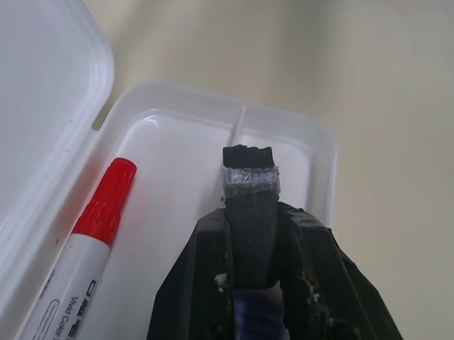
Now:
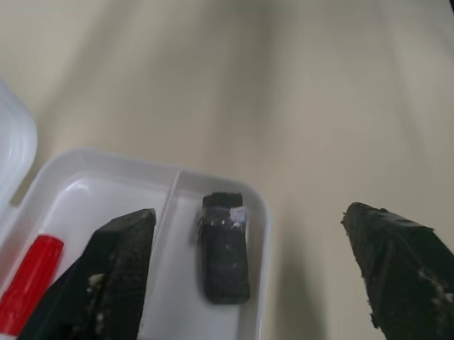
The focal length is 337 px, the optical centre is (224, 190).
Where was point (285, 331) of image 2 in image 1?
hidden
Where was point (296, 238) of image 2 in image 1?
[357, 175]
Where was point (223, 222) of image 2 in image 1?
moved
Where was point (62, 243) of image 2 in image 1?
[135, 167]
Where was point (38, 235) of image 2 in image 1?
[115, 157]
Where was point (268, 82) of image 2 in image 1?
[328, 31]
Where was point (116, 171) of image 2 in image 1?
[184, 107]
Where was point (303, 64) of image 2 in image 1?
[364, 14]
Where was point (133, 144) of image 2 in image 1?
[198, 84]
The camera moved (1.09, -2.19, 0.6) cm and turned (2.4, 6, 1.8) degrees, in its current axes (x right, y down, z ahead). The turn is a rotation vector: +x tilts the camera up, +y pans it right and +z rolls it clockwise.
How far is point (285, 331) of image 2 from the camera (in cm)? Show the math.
Same point in image 1: hidden, so can't triangulate
Depth by eye ≈ 12.1 cm
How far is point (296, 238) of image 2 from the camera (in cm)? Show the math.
Same point in image 1: (357, 175)
Lens distortion: small
Corrected for the turn = (357, 175) rotated by (-2.4, -6, -1.8) degrees = (317, 186)
Disparity in y = 186 − 238 = -52 px
Pixels from centre = 186 − 190 = -4 px
Depth = (focal length × move down − pixels from centre × move ahead) / disparity = (337 × (-2.19) − (-4) × 0.6) / (-52) = (-738.03 − (-2.4)) / (-52) = -735.63 / (-52) = 14.1 cm
